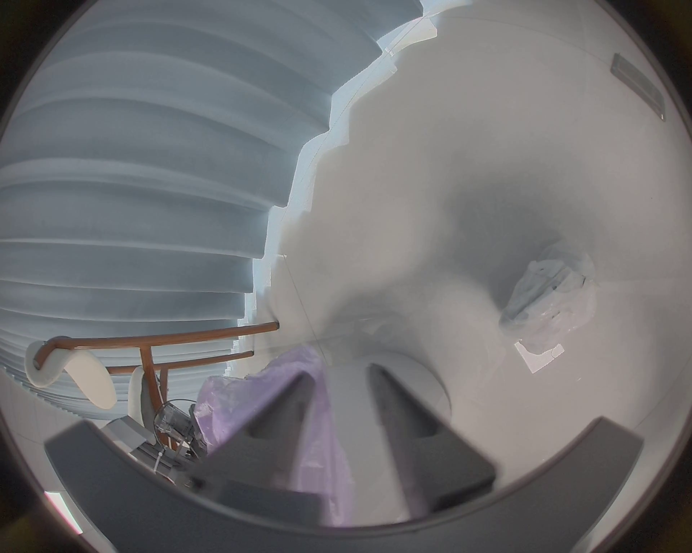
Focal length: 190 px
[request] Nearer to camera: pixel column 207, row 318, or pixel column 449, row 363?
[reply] Measured from the camera, the closer of pixel column 207, row 318 and pixel column 449, row 363 is pixel column 449, row 363.
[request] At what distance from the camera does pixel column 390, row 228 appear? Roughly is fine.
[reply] The distance between the lens and pixel column 390, row 228 is 284 millimetres.
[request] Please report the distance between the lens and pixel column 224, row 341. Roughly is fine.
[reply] Pixel column 224, row 341 sits 891 millimetres from the camera.
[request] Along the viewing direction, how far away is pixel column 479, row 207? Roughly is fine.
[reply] Pixel column 479, row 207 is at a depth of 189 millimetres.
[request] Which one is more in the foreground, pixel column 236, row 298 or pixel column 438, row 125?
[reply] Of pixel column 236, row 298 and pixel column 438, row 125, the shallower in depth is pixel column 438, row 125.
